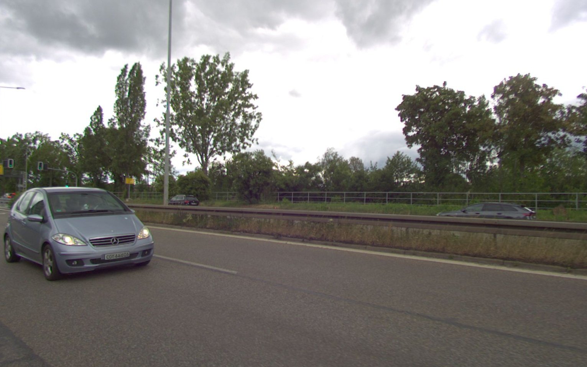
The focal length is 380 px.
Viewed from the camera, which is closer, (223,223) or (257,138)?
(223,223)

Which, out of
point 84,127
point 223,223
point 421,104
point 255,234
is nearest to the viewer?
point 255,234

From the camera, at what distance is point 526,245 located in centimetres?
746

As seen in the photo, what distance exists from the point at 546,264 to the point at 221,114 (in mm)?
41343

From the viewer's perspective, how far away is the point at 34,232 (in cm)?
695

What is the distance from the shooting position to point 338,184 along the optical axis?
1696 inches

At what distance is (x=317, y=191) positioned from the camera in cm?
4231

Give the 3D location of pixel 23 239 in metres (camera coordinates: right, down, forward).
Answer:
(-5.21, 1.05, 7.30)

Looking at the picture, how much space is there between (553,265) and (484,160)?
3179 cm

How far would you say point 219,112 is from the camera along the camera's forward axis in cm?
5536

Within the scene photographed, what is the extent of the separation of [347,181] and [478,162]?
12.6m

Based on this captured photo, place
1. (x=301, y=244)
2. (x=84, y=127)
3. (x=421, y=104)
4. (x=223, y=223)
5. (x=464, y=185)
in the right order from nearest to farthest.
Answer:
(x=301, y=244)
(x=223, y=223)
(x=421, y=104)
(x=464, y=185)
(x=84, y=127)

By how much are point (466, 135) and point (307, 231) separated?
2573cm

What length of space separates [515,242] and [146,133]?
58.2 meters

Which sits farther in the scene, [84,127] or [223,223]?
[84,127]

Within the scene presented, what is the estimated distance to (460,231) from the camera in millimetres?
8863

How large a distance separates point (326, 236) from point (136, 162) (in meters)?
56.9

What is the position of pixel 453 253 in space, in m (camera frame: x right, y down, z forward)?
(3.32, 1.42, 7.99)

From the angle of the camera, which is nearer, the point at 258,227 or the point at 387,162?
the point at 258,227

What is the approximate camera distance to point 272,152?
4590 cm

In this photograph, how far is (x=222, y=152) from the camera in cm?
5126

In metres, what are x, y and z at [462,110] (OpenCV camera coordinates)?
(13.40, -5.62, 30.63)

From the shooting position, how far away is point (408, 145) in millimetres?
34421
